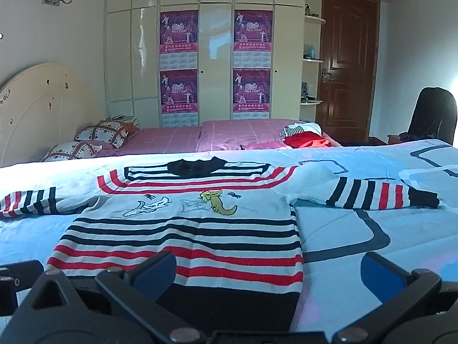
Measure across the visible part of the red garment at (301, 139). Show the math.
Actual size ≈ 26.7 cm
Opposite edges: (284, 140), (327, 139)
Size in the image = sqrt((327 - 284)^2 + (140 - 139)^2) = 43 px
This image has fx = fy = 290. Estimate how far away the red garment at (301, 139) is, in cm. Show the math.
Distance = focal length * actual size / size in the image = 290 * 26.7 / 43 = 180.1 cm
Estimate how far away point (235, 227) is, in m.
0.468
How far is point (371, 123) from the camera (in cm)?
383.7
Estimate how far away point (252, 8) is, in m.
2.461
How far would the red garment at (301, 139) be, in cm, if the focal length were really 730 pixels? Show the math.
Distance = focal length * actual size / size in the image = 730 * 26.7 / 43 = 453.3 cm
